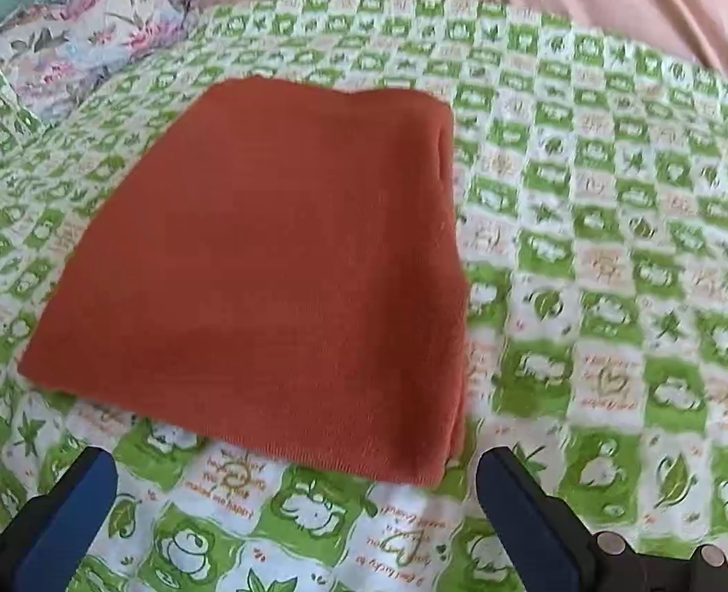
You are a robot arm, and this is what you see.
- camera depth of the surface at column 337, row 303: 20.8cm.
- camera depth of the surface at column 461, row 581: 14.5cm.
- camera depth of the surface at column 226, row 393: 18.3cm.
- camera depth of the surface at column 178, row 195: 25.3cm.
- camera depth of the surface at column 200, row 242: 22.9cm.
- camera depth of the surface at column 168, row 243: 22.9cm.
